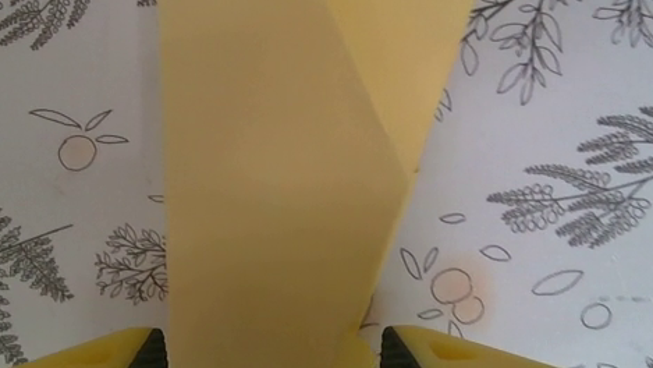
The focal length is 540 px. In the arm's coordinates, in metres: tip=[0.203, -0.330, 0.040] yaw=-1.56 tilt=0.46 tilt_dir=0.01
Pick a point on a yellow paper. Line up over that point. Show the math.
Yellow paper: pixel (273, 166)
Going straight down, the gripper lands at: (273, 325)
Offset right in the image ≈ 0.000 m
Offset up in the image ≈ 0.032 m
Image right, in the arm's axes = (cos(yaw), sin(yaw)) = (cos(-1.56), sin(-1.56)) = (0.011, -1.000)
Image up, in the arm's axes = (-sin(yaw), cos(yaw)) = (1.000, 0.011)
Move = offset right · image right + offset up · image up = 0.000 · (0.011, -1.000) + 0.032 · (1.000, 0.011) = (0.032, 0.000) m
New position = tip + move = (0.203, -0.330) + (0.032, 0.000) = (0.235, -0.330) m
Distance to move = √(0.032² + 0.000²) = 0.032 m
Lined up to begin with (within 0.02 m)? 0.032 ≥ 0.02, so no
